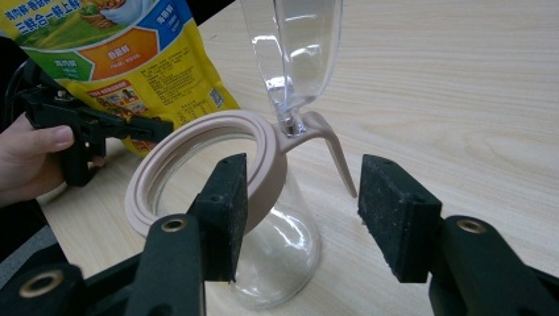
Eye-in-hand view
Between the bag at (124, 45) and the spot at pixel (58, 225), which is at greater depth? spot at pixel (58, 225)
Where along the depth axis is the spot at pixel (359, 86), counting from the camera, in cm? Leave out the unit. 29.3
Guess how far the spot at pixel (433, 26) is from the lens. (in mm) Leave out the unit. 324
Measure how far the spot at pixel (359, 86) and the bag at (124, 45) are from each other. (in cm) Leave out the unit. 21.8
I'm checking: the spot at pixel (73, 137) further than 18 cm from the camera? Yes.
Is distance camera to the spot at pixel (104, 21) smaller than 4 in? No.
